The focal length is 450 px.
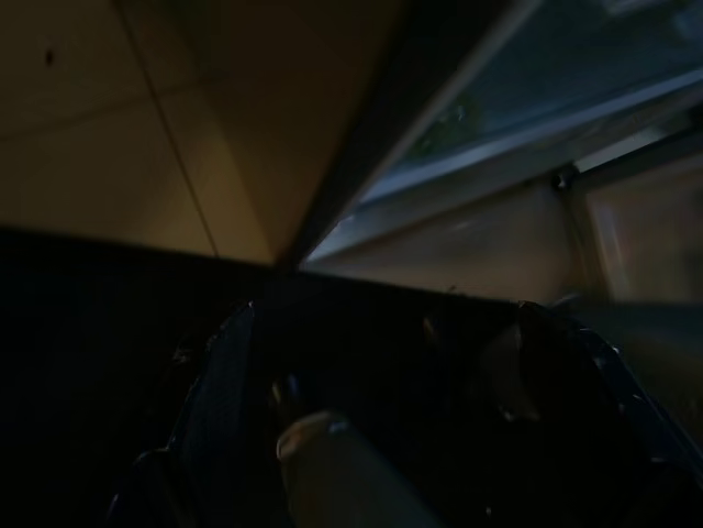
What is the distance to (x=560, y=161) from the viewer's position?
78.4cm

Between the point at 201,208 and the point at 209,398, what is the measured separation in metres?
0.669

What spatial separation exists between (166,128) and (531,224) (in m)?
0.664

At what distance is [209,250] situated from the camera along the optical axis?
686 millimetres

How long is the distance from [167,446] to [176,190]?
27.85 inches

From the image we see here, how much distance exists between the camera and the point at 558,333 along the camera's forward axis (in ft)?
0.292

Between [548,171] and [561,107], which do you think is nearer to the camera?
[561,107]

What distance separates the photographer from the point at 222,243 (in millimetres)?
689

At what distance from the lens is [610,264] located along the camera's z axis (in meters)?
0.773

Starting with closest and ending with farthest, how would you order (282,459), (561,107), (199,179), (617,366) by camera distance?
(617,366) < (282,459) < (561,107) < (199,179)

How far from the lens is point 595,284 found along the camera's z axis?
80.9cm

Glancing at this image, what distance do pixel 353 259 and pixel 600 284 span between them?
0.450 m

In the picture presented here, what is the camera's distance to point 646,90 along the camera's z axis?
501mm

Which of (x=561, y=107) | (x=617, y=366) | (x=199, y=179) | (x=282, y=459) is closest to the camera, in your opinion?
(x=617, y=366)

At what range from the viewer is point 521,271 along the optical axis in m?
0.811

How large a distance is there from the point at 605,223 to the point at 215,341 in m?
0.819

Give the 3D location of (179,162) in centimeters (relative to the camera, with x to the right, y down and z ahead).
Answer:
(-28.4, -15.9, 72.4)

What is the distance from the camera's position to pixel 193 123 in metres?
0.745

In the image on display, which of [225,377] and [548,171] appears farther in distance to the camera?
[548,171]

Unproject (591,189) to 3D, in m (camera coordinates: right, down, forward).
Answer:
(0.405, -0.121, 0.767)

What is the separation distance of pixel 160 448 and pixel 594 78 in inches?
23.63

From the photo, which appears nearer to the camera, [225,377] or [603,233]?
[225,377]

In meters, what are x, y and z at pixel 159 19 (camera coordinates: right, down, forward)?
(-0.340, -0.418, 0.776)
